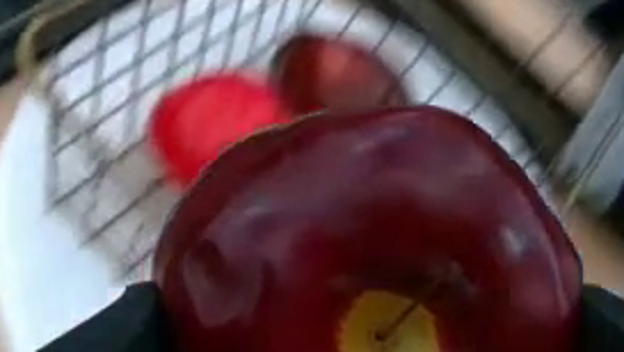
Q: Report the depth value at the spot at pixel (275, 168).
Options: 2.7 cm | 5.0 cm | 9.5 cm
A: 9.5 cm
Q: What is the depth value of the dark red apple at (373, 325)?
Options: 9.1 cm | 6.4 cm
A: 9.1 cm
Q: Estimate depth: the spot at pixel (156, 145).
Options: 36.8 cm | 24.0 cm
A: 36.8 cm
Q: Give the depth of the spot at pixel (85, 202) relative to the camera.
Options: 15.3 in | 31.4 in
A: 15.3 in
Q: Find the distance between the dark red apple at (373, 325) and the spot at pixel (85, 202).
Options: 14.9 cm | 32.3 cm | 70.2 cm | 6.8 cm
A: 32.3 cm
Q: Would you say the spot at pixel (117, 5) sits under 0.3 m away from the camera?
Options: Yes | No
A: No
